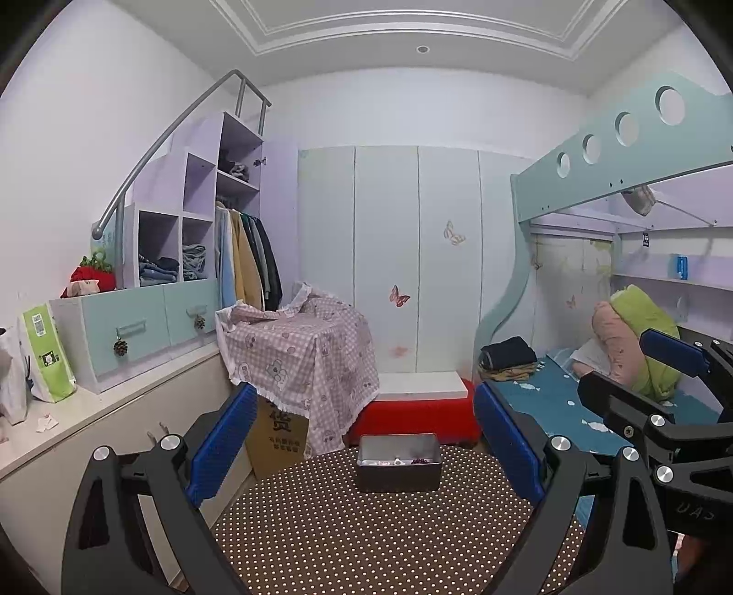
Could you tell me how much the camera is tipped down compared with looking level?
5 degrees
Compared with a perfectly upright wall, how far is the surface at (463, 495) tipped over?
90 degrees
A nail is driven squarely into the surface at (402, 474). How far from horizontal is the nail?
1 degree
